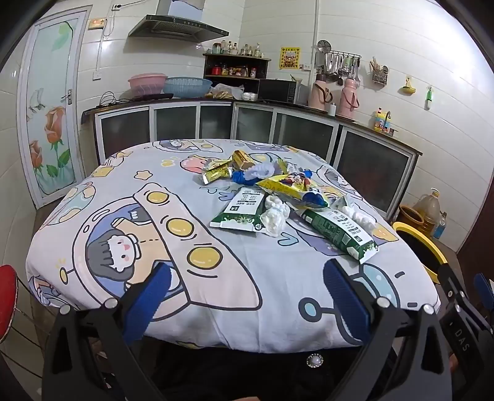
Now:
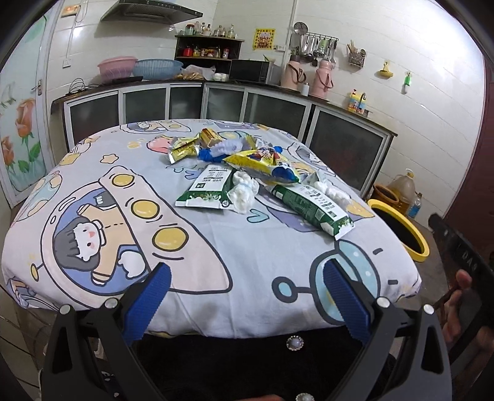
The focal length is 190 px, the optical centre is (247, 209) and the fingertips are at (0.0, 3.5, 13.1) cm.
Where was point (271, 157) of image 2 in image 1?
[302, 182]
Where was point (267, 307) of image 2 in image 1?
[293, 325]
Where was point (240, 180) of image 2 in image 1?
[272, 205]
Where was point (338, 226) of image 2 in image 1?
[363, 251]
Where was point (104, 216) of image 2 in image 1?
[139, 231]
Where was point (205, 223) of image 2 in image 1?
[239, 245]
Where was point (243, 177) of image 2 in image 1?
[275, 201]
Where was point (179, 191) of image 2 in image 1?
[214, 212]
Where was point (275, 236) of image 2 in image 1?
[304, 259]
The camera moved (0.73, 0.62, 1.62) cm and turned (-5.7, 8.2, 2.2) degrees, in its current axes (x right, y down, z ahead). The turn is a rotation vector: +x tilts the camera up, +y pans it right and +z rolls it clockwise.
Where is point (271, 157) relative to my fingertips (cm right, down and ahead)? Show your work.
Same point in image 1: (302, 182)
Lens distortion: small
Corrected for the turn = (302, 182) rotated by (5.7, -8.2, -2.2) degrees = (273, 162)
Parallax in y = 162 - 157 = 5 px, too small to triangulate
Depth by eye: about 31.9 cm
Right of the camera: about 4.2 cm
Down from the camera: about -9.1 cm
Offset = (right, down, depth) - fingertips = (4.2, -9.1, 31.9) - (0.0, 3.5, 13.1) = (4.2, -12.6, 18.8) cm
Between the fingers? no
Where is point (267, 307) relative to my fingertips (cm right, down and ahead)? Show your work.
Same point in image 1: (293, 325)
Lens distortion: too large to triangulate
Depth by eye: about 17.8 cm
Right of the camera: about 2.1 cm
Down from the camera: about 10.2 cm
Offset = (right, down, depth) - fingertips = (2.1, 10.2, 17.8) - (0.0, 3.5, 13.1) = (2.1, 6.7, 4.7) cm
Between the fingers? no
